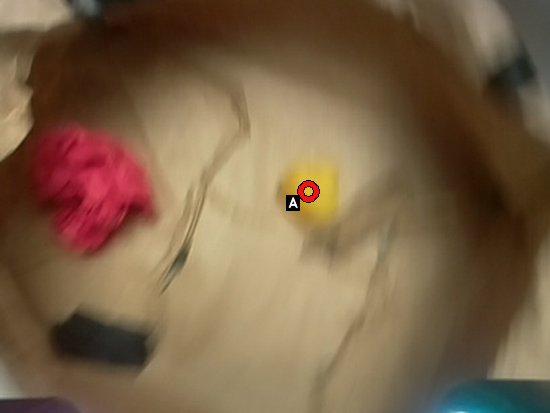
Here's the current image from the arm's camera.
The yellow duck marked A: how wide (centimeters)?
3.4 centimetres

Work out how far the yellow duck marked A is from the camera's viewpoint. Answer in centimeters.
25.2 centimetres

